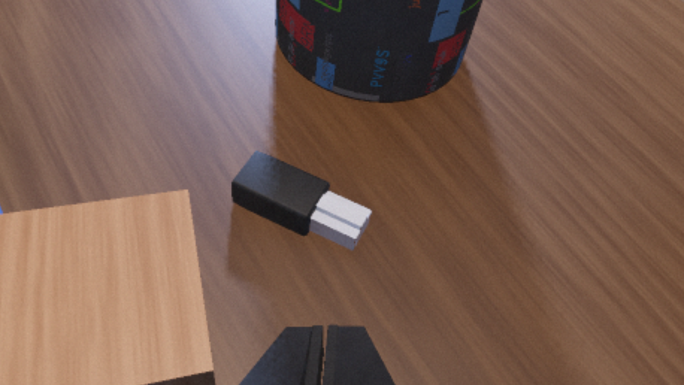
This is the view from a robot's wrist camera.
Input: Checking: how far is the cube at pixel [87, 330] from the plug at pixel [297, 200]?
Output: 3 inches.
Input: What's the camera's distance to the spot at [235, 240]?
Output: 8 inches.
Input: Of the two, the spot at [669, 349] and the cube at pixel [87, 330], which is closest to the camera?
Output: The cube at pixel [87, 330].
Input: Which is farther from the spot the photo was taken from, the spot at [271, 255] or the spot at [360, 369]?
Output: The spot at [271, 255].
